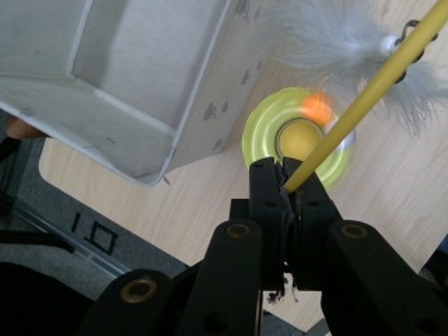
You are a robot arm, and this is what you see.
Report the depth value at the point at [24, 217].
1.401 m.

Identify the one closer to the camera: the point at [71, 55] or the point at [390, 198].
The point at [390, 198].

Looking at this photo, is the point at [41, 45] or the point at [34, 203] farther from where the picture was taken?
The point at [34, 203].

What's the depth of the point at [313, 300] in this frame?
0.442 m.

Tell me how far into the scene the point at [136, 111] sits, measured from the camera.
0.464 m.

